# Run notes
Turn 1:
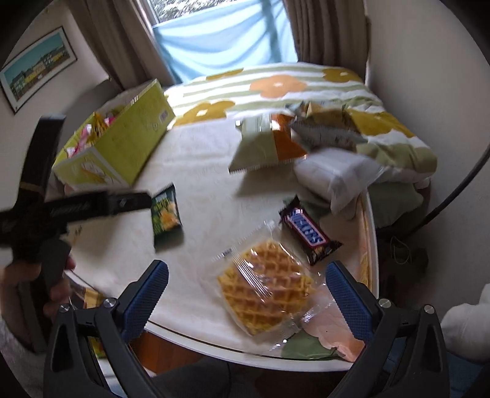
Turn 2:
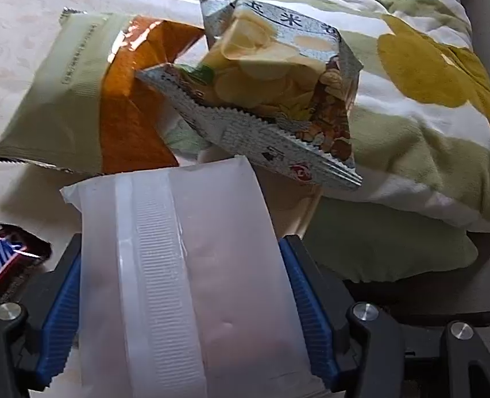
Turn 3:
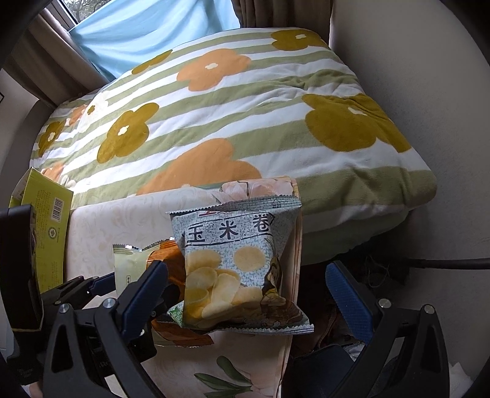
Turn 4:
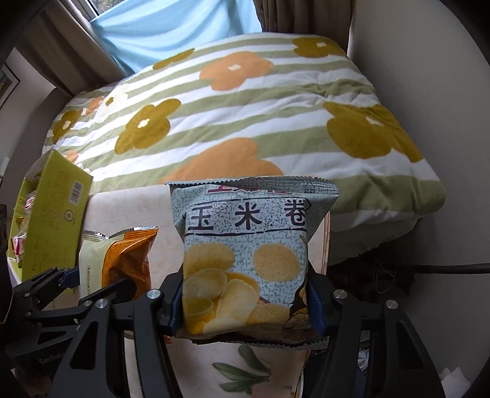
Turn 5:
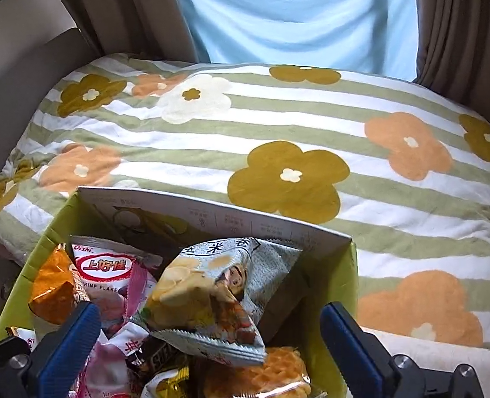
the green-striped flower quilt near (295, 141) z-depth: 70.9 cm
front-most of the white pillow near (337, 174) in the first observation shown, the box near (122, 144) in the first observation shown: The white pillow
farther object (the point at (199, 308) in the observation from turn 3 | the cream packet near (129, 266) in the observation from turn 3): The cream packet near (129, 266) in the observation from turn 3
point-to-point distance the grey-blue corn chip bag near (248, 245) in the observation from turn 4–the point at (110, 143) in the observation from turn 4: 80.2 cm
